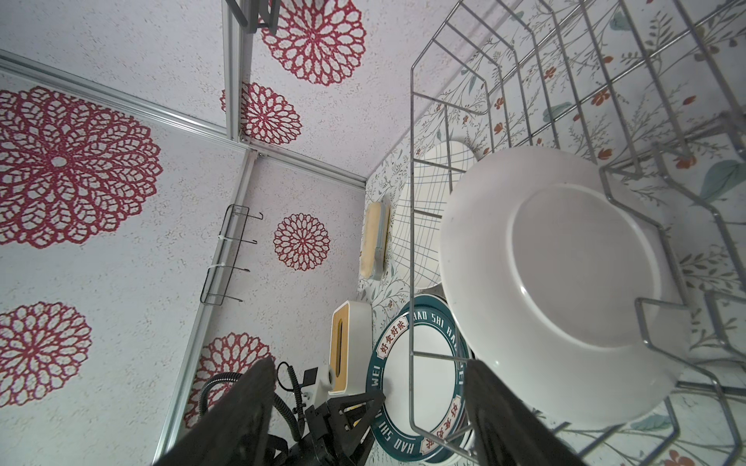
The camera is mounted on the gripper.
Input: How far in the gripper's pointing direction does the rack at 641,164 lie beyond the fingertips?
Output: That'd be 0.157m.
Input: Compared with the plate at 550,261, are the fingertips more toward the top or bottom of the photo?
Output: The fingertips are closer to the bottom edge than the plate at 550,261.
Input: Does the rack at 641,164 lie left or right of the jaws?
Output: Right, no doubt.
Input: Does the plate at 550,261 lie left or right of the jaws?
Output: The answer is right.
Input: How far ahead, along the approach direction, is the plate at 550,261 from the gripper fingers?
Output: 0.071m from the fingertips.
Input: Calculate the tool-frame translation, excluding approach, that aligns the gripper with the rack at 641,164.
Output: The gripper should go 0.234m right and 0.033m up.
